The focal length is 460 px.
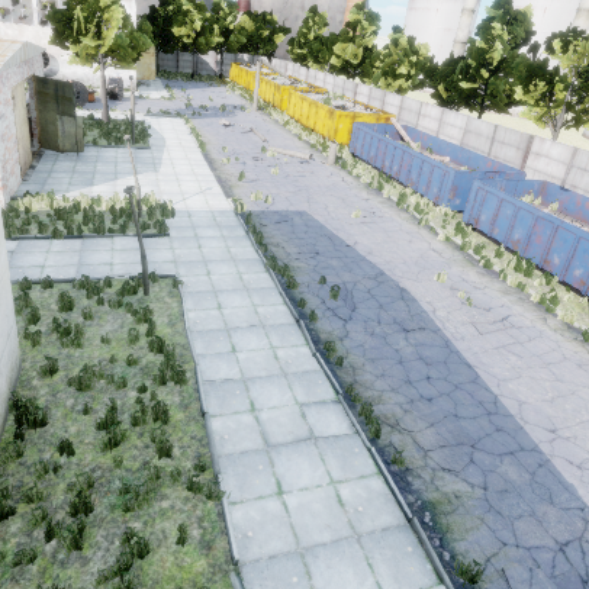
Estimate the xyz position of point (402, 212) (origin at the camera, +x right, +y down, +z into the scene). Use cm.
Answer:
(527, -413, 2255)

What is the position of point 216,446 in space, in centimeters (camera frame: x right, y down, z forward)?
(-152, 287, 945)

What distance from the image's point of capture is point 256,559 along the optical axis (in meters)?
7.78

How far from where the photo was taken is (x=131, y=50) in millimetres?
28676

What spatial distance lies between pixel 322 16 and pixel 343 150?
129 feet

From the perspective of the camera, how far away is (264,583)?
295 inches

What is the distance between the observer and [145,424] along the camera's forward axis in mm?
9612

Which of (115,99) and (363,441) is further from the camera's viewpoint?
(115,99)

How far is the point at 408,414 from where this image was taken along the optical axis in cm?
1088

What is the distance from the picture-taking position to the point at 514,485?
970 centimetres

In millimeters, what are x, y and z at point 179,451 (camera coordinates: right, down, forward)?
(-2203, 2912, 9216)

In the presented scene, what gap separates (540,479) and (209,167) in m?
21.4

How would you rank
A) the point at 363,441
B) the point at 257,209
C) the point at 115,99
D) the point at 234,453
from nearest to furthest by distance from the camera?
the point at 234,453 < the point at 363,441 < the point at 257,209 < the point at 115,99

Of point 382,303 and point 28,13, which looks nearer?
point 382,303

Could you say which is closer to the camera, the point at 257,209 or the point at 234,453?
the point at 234,453

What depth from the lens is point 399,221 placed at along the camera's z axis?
71.5 feet

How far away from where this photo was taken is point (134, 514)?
26.5ft

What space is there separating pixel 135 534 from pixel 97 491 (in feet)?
4.63

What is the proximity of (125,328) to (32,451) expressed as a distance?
3.95 m

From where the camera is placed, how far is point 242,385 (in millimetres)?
10988

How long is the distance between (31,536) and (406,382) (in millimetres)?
8208

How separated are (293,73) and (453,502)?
6229cm

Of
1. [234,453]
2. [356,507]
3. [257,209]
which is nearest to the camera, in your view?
[356,507]
